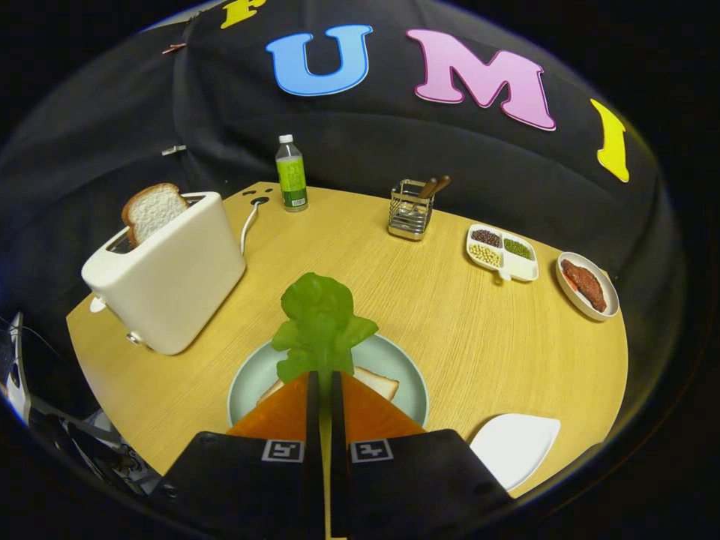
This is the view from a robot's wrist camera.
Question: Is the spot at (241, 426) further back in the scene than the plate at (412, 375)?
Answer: No

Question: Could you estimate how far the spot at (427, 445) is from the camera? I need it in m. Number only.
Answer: 0.061

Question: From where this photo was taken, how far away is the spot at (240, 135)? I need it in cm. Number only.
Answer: 63.3

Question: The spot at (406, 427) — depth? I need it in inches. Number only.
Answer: 3.2

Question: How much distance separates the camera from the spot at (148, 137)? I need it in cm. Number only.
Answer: 49.8

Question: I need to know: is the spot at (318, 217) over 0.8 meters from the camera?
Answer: No

